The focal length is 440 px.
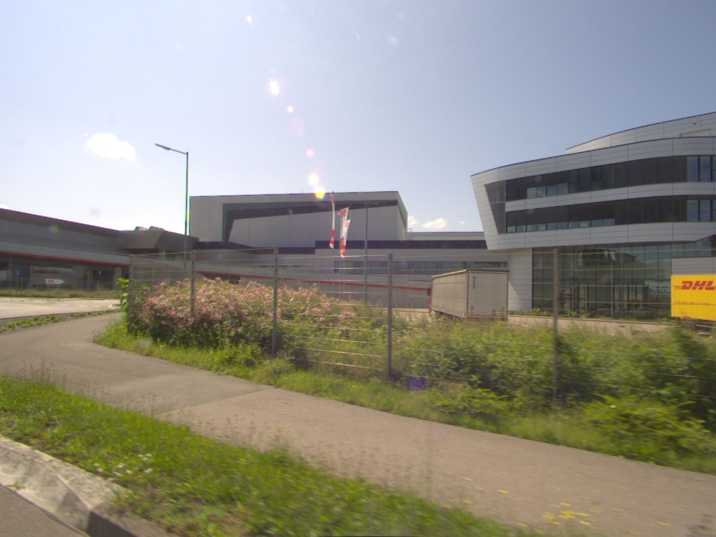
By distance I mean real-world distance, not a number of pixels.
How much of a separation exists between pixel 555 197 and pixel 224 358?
53.1 metres

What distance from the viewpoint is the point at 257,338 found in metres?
8.61

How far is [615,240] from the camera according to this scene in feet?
159

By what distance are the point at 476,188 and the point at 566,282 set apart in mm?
58867

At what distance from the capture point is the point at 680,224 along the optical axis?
45.5 m

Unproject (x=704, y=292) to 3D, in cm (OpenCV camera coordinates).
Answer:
(2269, 151, 2836)

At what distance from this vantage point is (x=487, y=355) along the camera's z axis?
21.8 ft

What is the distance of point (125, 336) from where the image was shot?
1086 cm

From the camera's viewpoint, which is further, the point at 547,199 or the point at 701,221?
the point at 547,199

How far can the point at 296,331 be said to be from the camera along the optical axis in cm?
845

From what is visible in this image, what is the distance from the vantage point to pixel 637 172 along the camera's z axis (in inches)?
1879

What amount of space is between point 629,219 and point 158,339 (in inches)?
2028

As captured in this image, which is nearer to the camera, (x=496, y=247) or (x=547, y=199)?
(x=547, y=199)

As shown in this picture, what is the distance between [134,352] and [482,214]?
56.4 m

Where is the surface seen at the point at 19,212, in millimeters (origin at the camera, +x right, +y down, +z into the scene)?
(-54340, -8547, 71782)

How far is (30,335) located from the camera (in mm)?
11658

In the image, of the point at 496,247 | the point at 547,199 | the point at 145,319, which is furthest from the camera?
the point at 496,247

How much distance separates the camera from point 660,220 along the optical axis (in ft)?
152

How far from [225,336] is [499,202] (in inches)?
2143

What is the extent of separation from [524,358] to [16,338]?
460 inches

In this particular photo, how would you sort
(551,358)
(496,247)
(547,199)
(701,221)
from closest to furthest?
1. (551,358)
2. (701,221)
3. (547,199)
4. (496,247)

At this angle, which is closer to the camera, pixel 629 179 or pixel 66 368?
pixel 66 368

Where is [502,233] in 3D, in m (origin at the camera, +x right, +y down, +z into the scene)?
(18.99, -4.34, 57.47)
